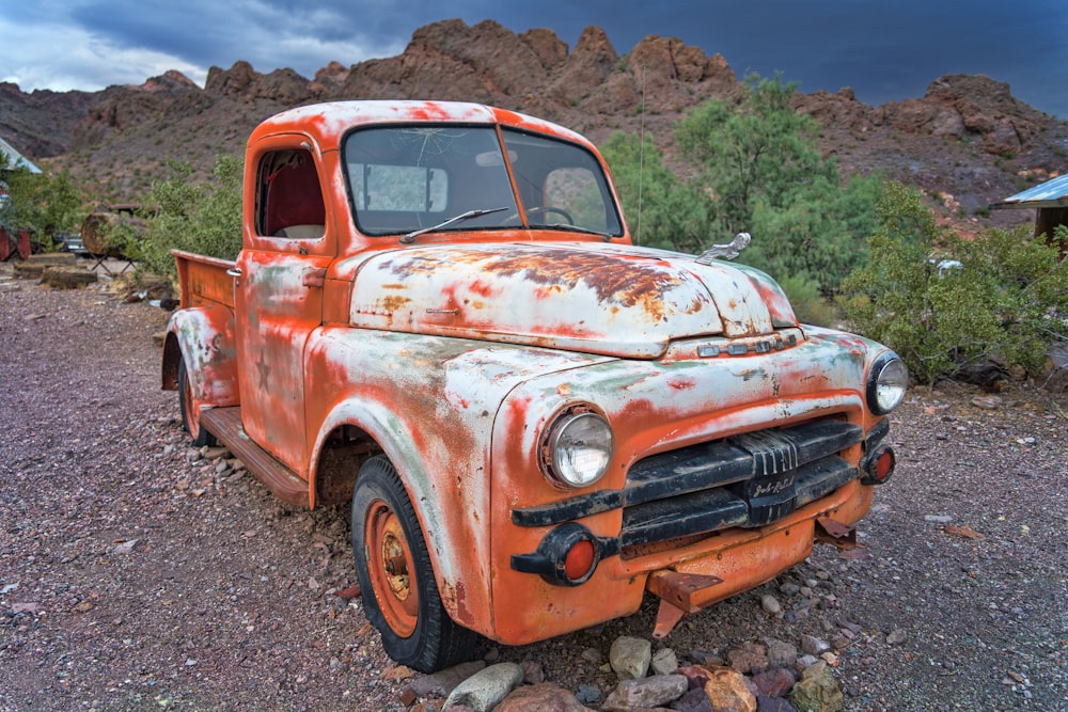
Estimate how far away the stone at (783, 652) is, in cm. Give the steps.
Edge pixels: (766, 652), (797, 652)
True size ≈ 10.5 cm
Apparent size = 797 - 766 = 31 px
Focal length ≈ 740 px
Depth = focal length * true size / apparent size = 740 * 10.5 / 31 = 250.6 cm
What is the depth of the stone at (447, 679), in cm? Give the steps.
Edge pixels: (409, 687), (485, 664)
True size ≈ 25.6 cm
Apparent size = sqrt((485 - 409)^2 + (687 - 664)^2) = 79 px
Depth = focal length * true size / apparent size = 740 * 25.6 / 79 = 239.8 cm
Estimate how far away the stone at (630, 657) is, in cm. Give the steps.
Edge pixels: (630, 636), (630, 679)
True size ≈ 14.0 cm
Apparent size = 679 - 636 = 43 px
Depth = focal length * true size / apparent size = 740 * 14.0 / 43 = 240.9 cm
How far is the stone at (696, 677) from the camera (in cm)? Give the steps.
Edge pixels: (677, 670), (715, 669)
True size ≈ 11.9 cm
Apparent size = sqrt((715 - 677)^2 + (670 - 669)^2) = 38 px
Depth = focal length * true size / apparent size = 740 * 11.9 / 38 = 231.7 cm
